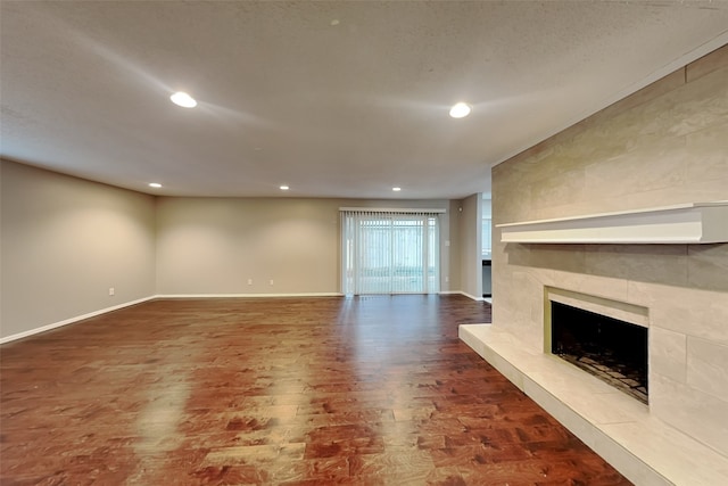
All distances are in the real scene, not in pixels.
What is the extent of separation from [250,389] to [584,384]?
2.77 m

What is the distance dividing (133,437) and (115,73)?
2337mm

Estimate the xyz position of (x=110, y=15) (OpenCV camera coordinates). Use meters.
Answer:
(-1.15, -1.03, 1.23)

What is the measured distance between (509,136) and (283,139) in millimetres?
2230

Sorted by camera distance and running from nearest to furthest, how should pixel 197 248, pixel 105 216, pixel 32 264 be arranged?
pixel 32 264 → pixel 105 216 → pixel 197 248

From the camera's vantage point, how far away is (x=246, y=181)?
183 inches

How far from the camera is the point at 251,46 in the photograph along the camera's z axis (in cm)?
141

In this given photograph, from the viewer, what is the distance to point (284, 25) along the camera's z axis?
1284mm

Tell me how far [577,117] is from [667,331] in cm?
170

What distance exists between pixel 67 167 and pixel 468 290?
7.45m

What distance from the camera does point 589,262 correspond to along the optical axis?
2.19 m

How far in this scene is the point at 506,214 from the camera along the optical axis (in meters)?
3.31

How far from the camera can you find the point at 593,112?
2.13 metres

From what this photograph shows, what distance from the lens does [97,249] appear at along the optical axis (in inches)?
187

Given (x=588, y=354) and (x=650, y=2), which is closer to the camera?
(x=650, y=2)

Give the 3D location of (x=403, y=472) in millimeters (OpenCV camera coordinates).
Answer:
(224, 1309, 1544)

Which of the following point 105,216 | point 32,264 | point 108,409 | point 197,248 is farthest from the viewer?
point 197,248

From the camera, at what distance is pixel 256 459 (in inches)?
64.4

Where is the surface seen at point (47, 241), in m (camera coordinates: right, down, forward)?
(-4.61, -0.02, 3.94)

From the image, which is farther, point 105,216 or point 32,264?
point 105,216

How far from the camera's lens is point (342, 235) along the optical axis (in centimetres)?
650

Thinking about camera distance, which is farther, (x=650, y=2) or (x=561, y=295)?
(x=561, y=295)

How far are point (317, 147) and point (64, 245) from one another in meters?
4.43
